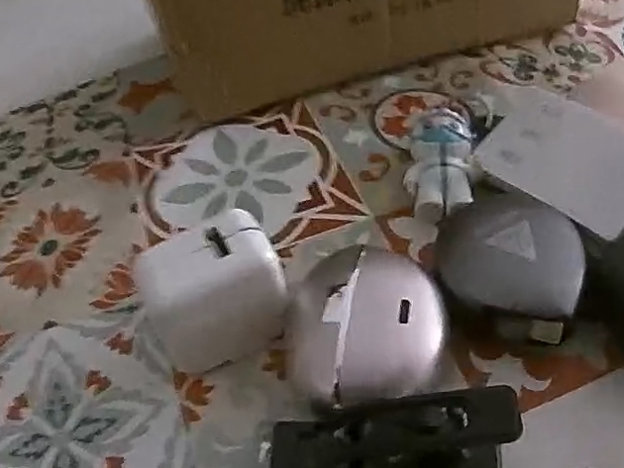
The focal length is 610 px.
1. gripper aperture needed for the small figurine at (441, 174) in millimeters? Answer in JSON.
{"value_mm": 24}
